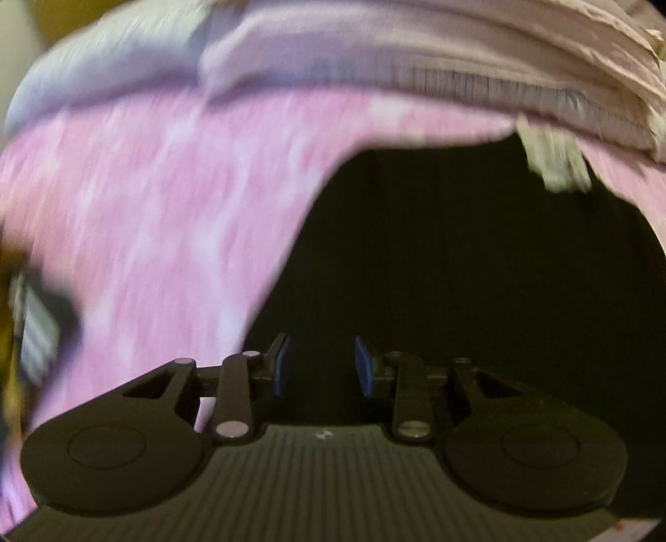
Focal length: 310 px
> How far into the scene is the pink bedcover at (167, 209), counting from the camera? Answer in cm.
About 26.1cm.
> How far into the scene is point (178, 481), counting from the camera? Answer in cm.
Roughly 4.2cm from the viewpoint.
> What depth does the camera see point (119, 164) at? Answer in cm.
Estimated at 30.3cm.
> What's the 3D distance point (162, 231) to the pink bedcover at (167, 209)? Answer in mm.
Just about 26mm.
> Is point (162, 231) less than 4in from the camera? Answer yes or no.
No.
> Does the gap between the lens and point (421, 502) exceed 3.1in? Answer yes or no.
No.
